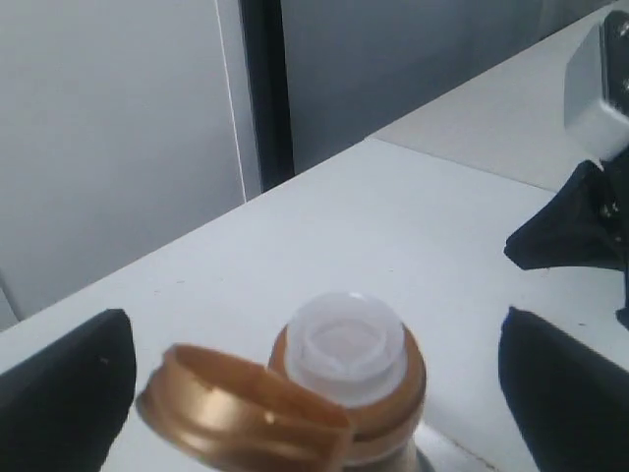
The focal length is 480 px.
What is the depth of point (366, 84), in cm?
120.6
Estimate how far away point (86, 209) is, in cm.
87.6
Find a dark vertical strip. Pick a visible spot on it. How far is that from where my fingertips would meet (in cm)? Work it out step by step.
Where the fingertips would meet: pixel (319, 343), depth ≈ 12.0 cm
Dark vertical strip: pixel (262, 27), depth ≈ 93.1 cm
Ahead = object depth − fingertip depth = 93.1 − 12.0 = 81.1 cm
Right of the fingertips ≈ -9.7 cm
Down from the fingertips ≈ -39.0 cm
Straight-line distance = √(ahead² + right² + down²) = √(81.1² + (-9.7)² + (-39.0)²) = 90.5 cm
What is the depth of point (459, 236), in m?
0.558
